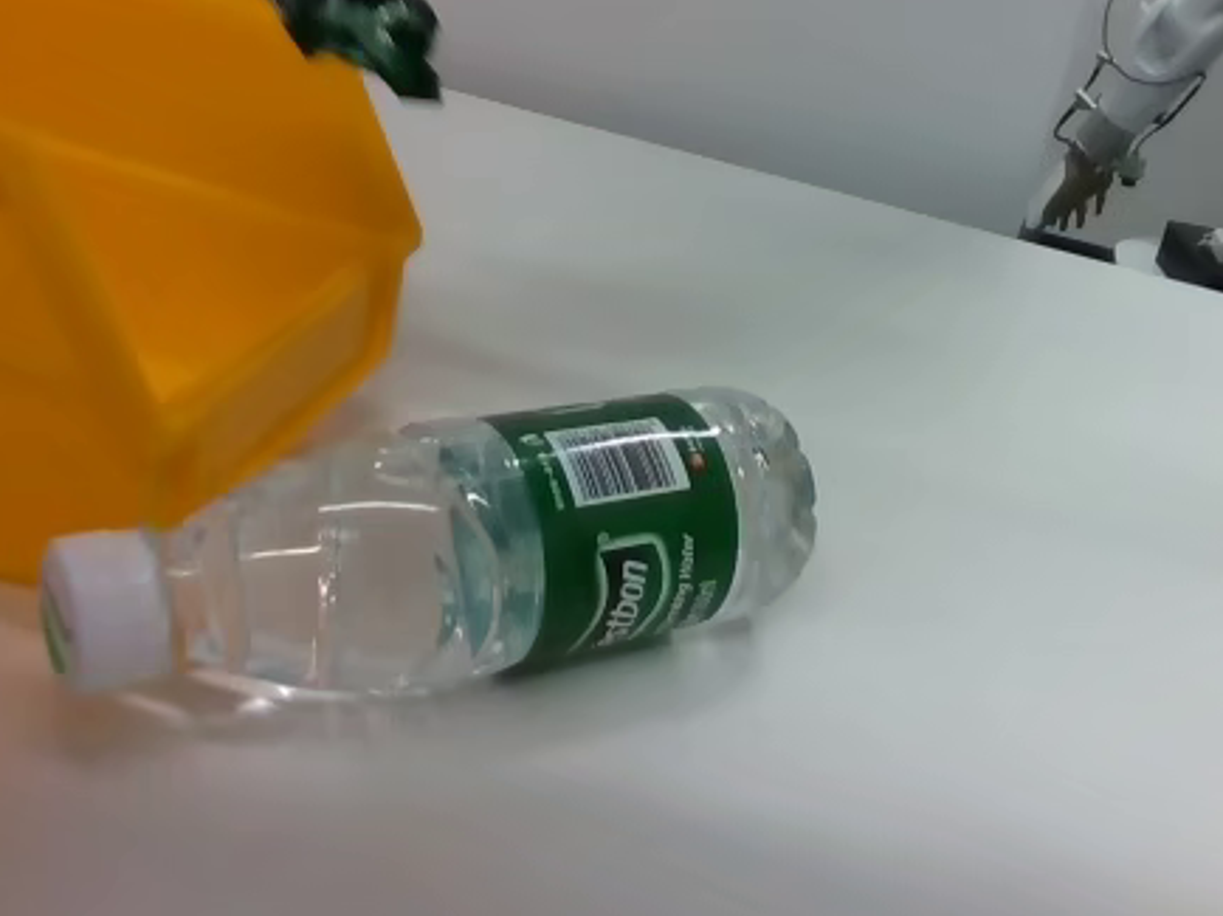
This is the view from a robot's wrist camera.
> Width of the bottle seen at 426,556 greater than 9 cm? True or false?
False
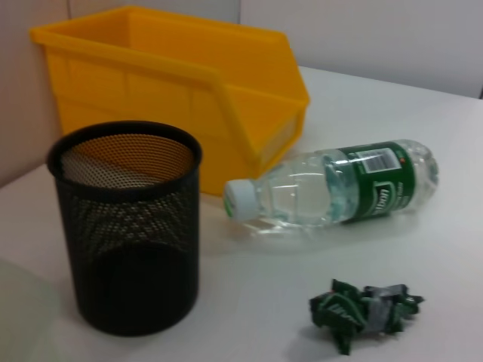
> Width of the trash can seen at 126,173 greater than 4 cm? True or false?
True
